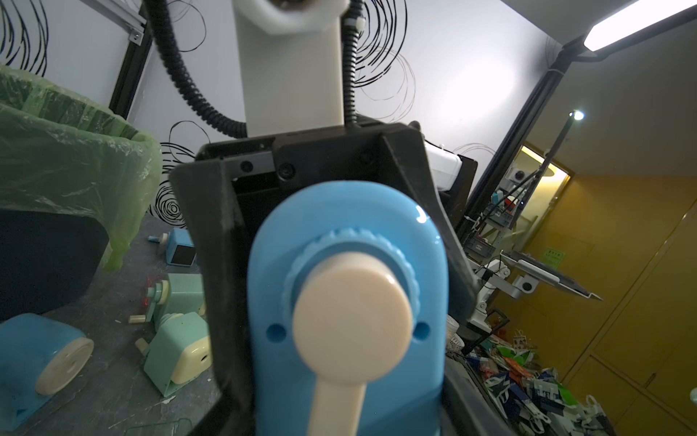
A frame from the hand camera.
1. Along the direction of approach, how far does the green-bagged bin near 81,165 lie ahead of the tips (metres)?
About 0.205 metres along the axis.
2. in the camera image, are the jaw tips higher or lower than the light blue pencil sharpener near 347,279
In the camera image, the jaw tips appear lower than the light blue pencil sharpener near 347,279.
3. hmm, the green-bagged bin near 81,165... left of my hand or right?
For the green-bagged bin near 81,165, it's left.
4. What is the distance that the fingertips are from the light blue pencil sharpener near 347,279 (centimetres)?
5.5 centimetres in a straight line.
